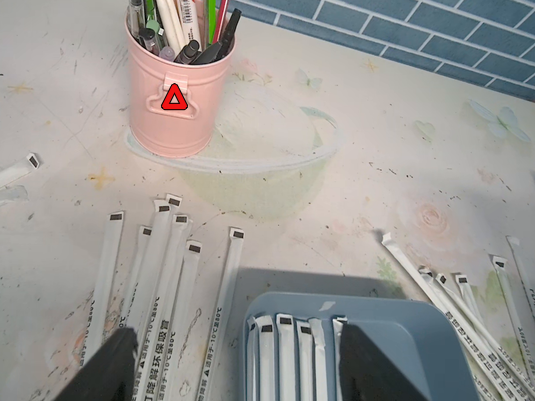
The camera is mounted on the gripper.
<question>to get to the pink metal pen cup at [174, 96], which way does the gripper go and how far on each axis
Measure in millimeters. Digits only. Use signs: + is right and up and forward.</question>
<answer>-52, 19, 185</answer>
